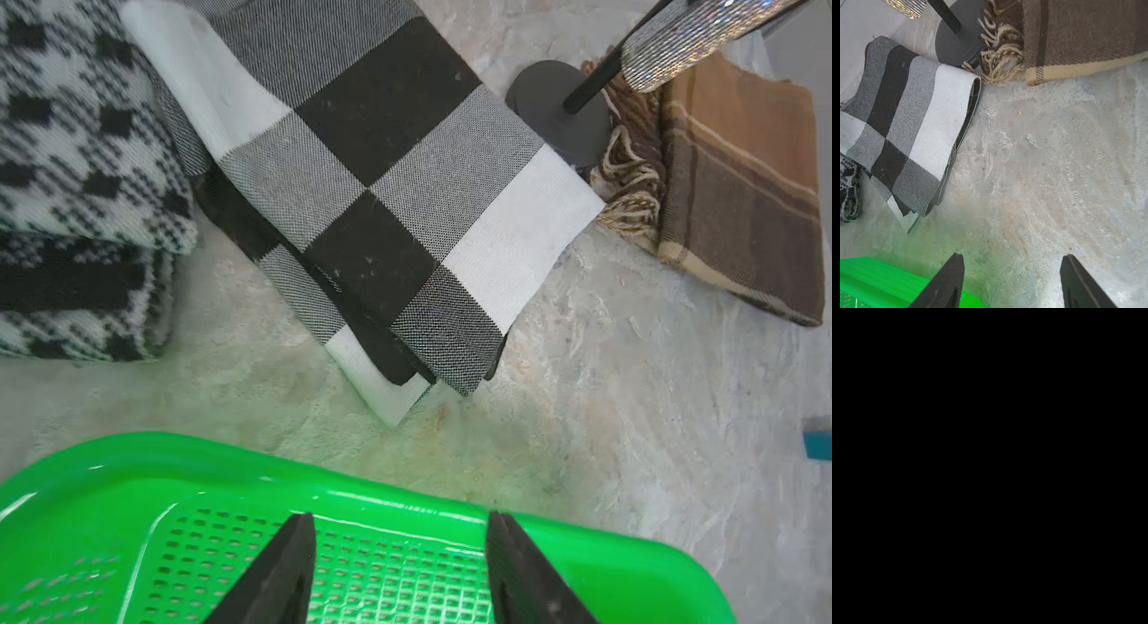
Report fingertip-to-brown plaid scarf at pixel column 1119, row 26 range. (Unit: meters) Roughly 0.217 m.
